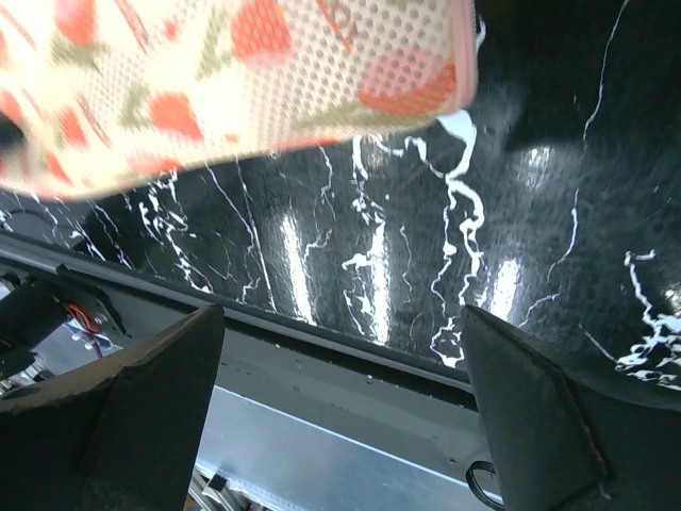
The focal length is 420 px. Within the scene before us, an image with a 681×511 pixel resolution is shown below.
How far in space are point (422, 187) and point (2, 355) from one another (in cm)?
45.8

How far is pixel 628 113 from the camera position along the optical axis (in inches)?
5.85

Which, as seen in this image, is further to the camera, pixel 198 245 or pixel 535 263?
pixel 198 245

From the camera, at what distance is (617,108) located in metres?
0.149

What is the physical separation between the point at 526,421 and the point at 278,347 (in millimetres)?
288

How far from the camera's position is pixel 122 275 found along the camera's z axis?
405 mm

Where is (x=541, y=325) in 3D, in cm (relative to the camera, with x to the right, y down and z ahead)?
(10.8, 3.6, 22.8)

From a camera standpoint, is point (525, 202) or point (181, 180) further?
point (181, 180)

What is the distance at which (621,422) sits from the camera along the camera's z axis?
63mm

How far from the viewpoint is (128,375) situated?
3.37 inches

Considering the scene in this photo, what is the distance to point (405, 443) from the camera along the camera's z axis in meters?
0.376

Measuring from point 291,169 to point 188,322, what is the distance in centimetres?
12.8

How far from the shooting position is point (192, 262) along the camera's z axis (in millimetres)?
334

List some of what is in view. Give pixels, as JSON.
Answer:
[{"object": "bag", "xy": [214, 86]}]

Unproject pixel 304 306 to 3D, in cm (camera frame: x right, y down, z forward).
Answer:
(-2.9, 3.4, 30.8)

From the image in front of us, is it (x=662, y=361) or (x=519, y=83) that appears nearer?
(x=519, y=83)

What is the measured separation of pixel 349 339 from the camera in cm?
31.5

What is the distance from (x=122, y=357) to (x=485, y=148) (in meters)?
0.156
